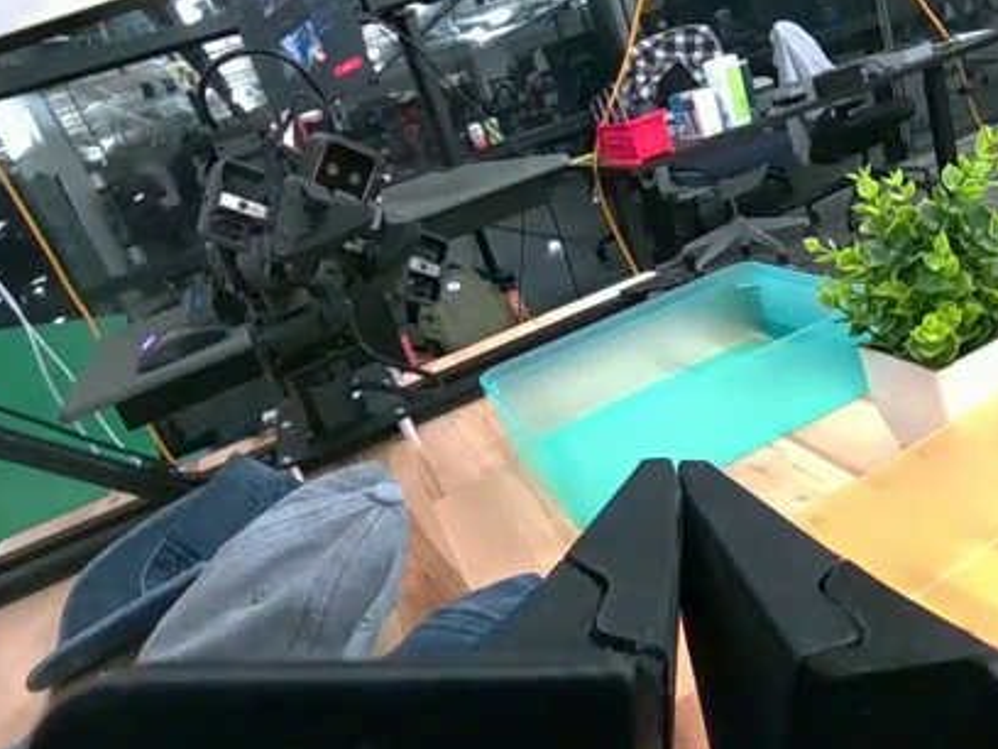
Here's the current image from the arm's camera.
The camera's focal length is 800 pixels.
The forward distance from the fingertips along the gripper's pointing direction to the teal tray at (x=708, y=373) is 0.367 metres.
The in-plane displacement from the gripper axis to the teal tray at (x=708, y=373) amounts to 0.048 metres right and 0.131 metres down.
